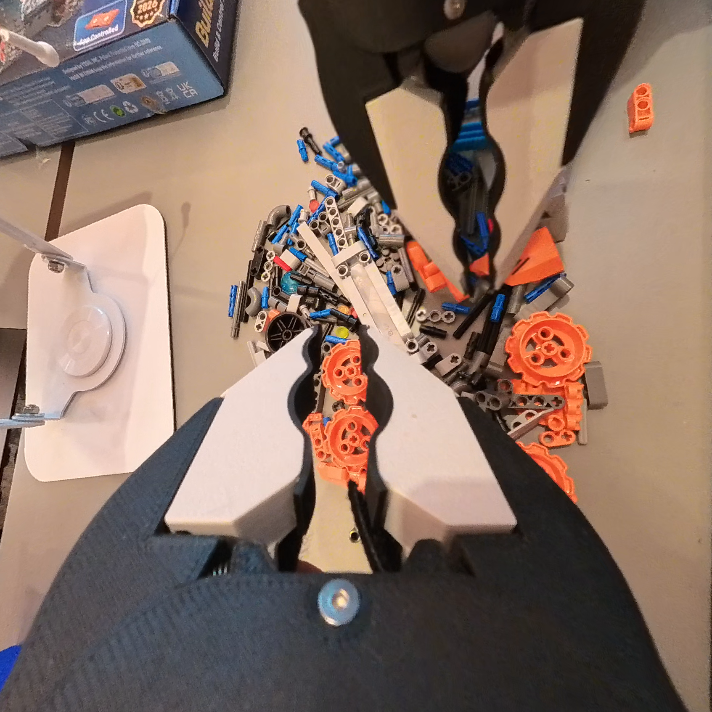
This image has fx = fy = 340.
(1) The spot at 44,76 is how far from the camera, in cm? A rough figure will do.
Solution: 28
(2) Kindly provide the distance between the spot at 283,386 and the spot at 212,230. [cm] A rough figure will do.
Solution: 23
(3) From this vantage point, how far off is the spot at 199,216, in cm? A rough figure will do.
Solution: 28
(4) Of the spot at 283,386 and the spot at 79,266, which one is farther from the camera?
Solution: spot at 79,266
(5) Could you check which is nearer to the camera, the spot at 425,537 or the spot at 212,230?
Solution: spot at 425,537
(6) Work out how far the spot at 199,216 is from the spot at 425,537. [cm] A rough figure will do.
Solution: 30
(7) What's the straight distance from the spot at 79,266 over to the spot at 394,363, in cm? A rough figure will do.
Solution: 33
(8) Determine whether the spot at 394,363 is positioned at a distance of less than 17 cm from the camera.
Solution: Yes.
